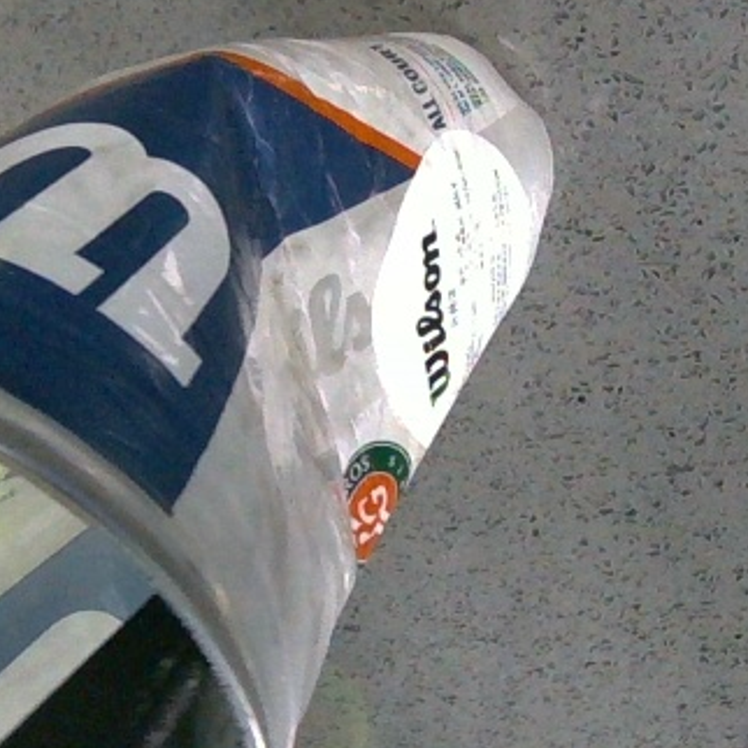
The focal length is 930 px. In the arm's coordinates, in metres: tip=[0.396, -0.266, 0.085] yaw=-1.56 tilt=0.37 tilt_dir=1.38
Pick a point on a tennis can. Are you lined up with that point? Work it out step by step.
Tennis can: pixel (180, 282)
Spot straight below the gripper: (682, 180)
Offset right in the image ≈ -0.030 m
Offset up in the image ≈ 0.030 m (measured in the arm's xy plane; from this camera angle, the point appears below the landing spot)
Image right, in the arm's axes = (cos(yaw), sin(yaw)) = (cos(-1.56), sin(-1.56)) = (0.011, -1.000)
Image up, in the arm's axes = (-sin(yaw), cos(yaw)) = (1.000, 0.011)
Move = offset right * image right + offset up * image up = -0.030 * (0.011, -1.000) + 0.030 * (1.000, 0.011) = (0.030, 0.030) m
New position = tip + move = (0.396, -0.266) + (0.030, 0.030) = (0.426, -0.236) m
Length of the move = sqrt(0.030^2 + 0.030^2) = 0.042 m
Lined up (within 0.02 m)? 0.042 >= 0.02, so no
